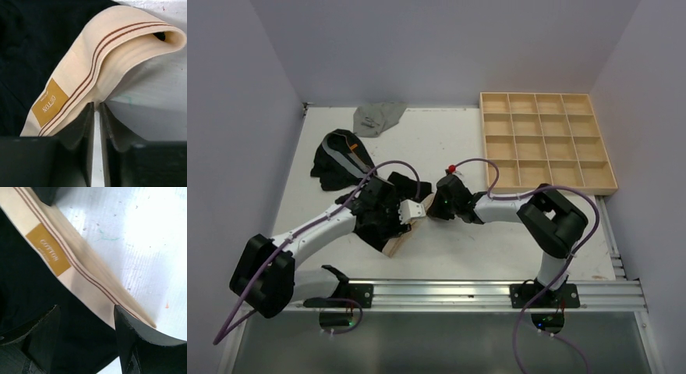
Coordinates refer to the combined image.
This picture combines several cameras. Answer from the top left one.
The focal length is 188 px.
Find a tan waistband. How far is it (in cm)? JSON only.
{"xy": [104, 59], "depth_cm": 12.0}
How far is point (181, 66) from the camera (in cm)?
11.0
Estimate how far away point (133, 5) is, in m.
0.115
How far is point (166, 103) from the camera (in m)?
0.121
